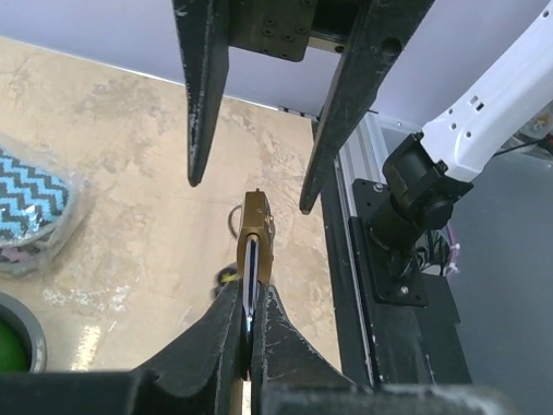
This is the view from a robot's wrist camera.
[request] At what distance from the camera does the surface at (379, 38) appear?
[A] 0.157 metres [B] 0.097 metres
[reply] A
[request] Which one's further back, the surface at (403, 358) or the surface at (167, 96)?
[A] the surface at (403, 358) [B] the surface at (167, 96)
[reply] B
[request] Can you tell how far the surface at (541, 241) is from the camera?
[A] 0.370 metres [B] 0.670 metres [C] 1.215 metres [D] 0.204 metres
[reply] B
